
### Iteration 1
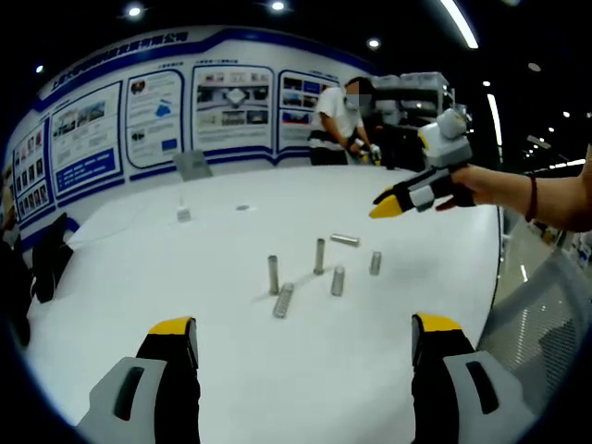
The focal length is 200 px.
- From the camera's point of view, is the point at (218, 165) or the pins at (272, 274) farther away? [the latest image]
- the point at (218, 165)

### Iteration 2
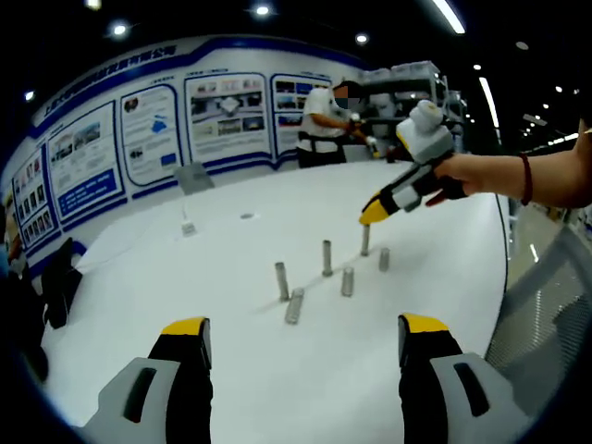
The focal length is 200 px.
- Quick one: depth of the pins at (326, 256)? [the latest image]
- 280 mm
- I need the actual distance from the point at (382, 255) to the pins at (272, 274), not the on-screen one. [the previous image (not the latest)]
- 216 mm
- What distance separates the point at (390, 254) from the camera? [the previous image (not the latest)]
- 347 mm
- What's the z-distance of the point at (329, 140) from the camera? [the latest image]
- 1659 mm
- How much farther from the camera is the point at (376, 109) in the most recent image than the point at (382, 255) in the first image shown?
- 1969 mm
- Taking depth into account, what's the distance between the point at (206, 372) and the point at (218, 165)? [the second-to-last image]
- 2218 mm
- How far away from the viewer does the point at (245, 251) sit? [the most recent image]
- 376 mm
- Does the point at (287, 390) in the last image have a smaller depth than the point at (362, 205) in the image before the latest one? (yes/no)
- yes
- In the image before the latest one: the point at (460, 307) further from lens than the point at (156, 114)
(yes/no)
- no
